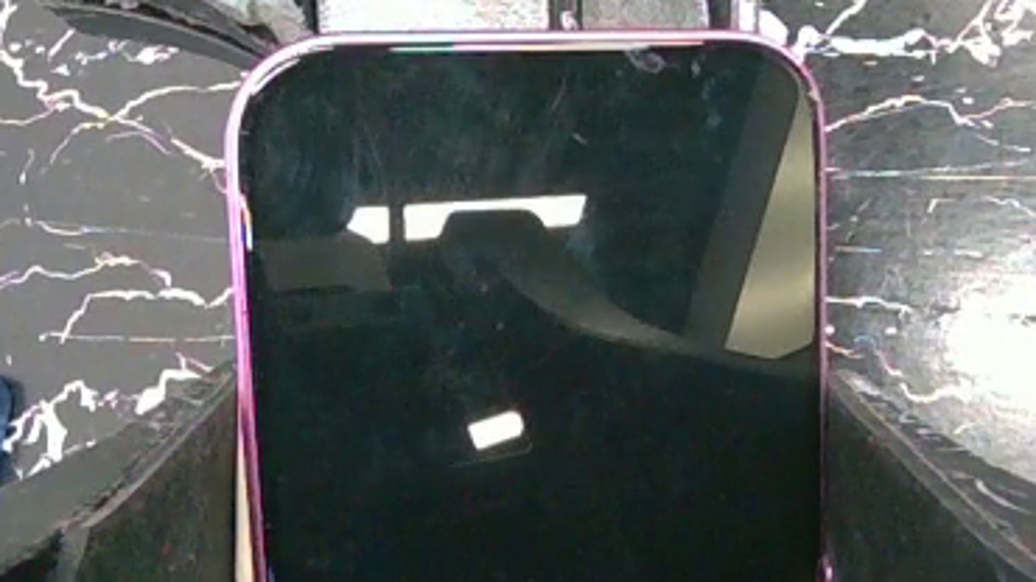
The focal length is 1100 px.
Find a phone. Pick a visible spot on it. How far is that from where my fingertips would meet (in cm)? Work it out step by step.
Where the fingertips would meet: at (555, 398), depth ≈ 14.9 cm
Phone: at (530, 253), depth ≈ 12.5 cm
Ahead = object depth - fingertip depth = 12.5 - 14.9 = -2.4 cm
Right of the fingertips ≈ -0.3 cm
Down from the fingertips ≈ -2.0 cm
Straight-line distance = √(ahead² + right² + down²) = √((-2.4)² + (-0.3)² + (-2.0)²) = 3.1 cm
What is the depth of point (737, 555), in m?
0.132
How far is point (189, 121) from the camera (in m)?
0.404
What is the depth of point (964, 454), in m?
0.110
